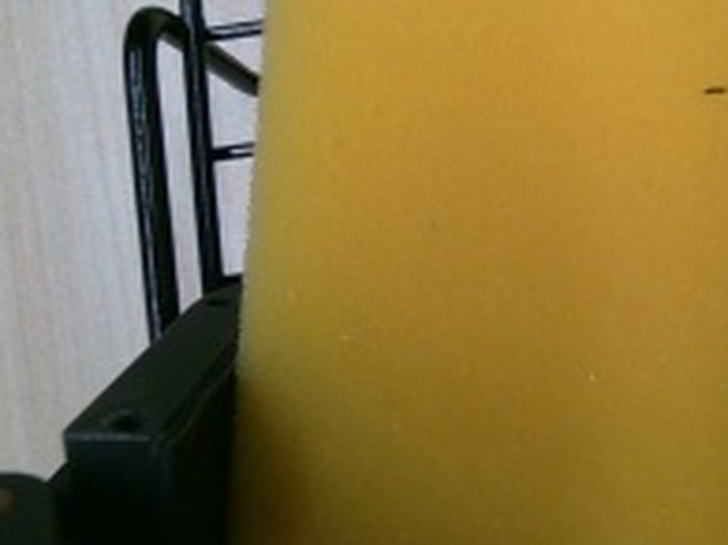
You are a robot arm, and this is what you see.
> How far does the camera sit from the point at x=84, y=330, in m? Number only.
0.163
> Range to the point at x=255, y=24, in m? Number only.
0.151
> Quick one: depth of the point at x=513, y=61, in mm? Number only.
62
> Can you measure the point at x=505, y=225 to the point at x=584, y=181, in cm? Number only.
0.7
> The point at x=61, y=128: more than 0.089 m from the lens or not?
Yes.
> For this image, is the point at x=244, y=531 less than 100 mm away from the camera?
Yes.
